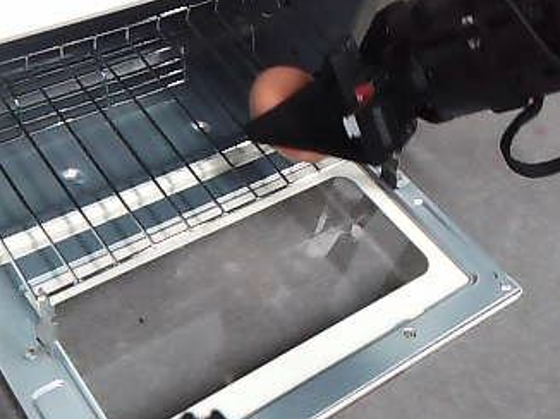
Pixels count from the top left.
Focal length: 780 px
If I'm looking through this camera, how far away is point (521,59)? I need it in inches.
About 14.5 in

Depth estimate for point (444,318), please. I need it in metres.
About 0.463 m

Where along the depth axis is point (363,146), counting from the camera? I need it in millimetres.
About 435 mm

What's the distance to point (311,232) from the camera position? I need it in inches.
About 20.9 in

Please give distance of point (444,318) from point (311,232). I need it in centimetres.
About 11.1 cm

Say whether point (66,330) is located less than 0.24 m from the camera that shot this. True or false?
False

